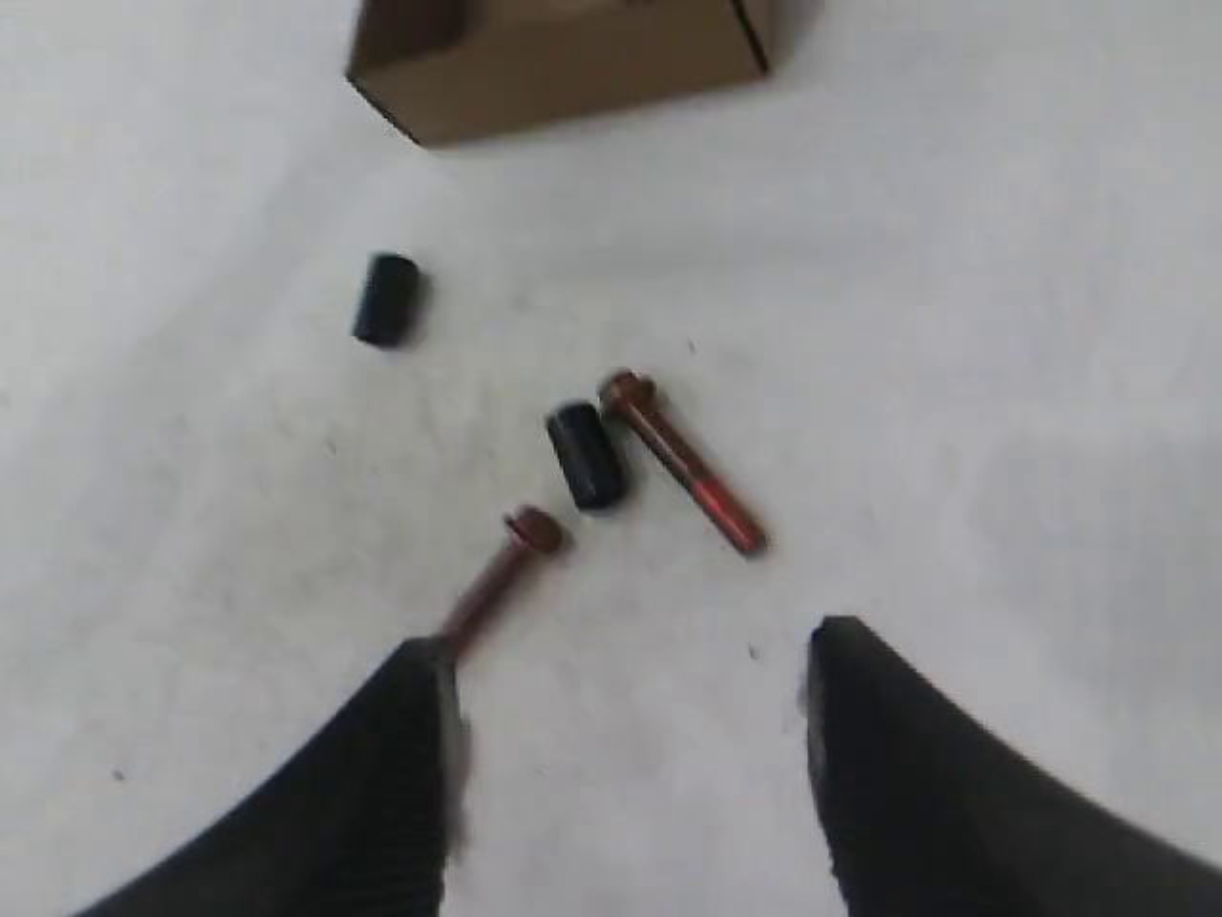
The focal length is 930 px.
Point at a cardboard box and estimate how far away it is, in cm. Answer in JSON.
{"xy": [451, 67], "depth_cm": 32.9}
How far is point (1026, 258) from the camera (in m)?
0.266
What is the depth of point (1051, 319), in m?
0.258
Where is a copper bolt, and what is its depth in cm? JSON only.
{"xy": [631, 396], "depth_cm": 28.9}
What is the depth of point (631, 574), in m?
0.287
